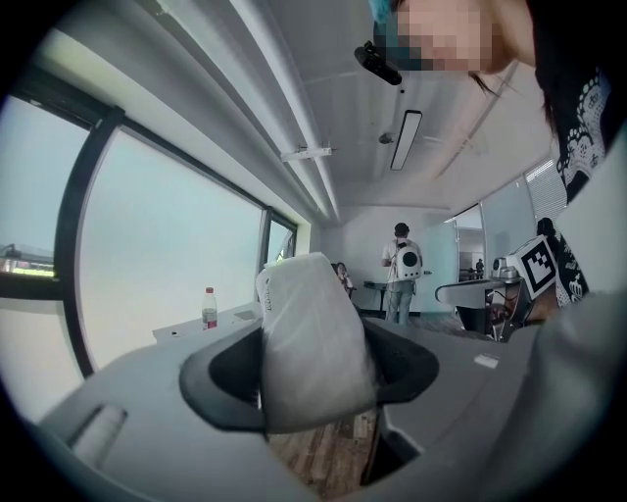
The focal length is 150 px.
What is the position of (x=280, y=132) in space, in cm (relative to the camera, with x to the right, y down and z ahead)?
(-23.3, -79.8, 85.9)

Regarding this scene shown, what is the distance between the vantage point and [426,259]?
9.283 feet

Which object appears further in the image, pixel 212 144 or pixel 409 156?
pixel 409 156

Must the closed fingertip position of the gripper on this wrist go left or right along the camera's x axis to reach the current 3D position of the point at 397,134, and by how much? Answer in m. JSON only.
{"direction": "right", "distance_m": 1.322}

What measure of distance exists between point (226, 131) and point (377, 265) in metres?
3.290

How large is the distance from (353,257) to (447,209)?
2.686m

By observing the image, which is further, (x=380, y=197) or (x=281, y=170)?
(x=380, y=197)

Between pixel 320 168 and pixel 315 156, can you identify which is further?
pixel 320 168

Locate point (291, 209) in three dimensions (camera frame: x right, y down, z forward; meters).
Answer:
(-0.296, -0.499, 1.856)

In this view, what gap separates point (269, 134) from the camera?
2.872ft

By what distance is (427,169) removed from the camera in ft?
8.789

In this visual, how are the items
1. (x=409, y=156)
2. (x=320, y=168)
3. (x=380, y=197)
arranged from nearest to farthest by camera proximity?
(x=320, y=168)
(x=409, y=156)
(x=380, y=197)

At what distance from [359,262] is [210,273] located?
2848 mm

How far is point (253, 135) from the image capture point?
916mm

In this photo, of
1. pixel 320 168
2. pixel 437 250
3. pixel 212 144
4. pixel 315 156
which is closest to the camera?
pixel 212 144

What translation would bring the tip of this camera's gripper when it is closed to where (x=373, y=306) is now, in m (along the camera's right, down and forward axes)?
(1.306, 1.242, 2.915)

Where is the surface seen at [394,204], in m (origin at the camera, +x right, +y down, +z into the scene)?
(1.942, -1.062, 3.269)

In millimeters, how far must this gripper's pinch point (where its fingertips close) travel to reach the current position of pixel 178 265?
1187

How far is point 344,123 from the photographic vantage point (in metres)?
1.920

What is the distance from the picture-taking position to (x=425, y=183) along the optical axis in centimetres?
309.5

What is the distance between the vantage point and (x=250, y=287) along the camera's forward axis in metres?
1.628

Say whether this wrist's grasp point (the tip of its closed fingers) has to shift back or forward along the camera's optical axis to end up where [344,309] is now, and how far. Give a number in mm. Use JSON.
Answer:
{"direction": "back", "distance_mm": 21}

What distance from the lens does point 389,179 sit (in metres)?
3.366

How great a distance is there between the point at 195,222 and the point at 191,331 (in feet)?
2.623

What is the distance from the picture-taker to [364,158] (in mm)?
2745

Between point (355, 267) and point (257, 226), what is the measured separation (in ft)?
7.570

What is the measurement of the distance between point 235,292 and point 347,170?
3363 mm
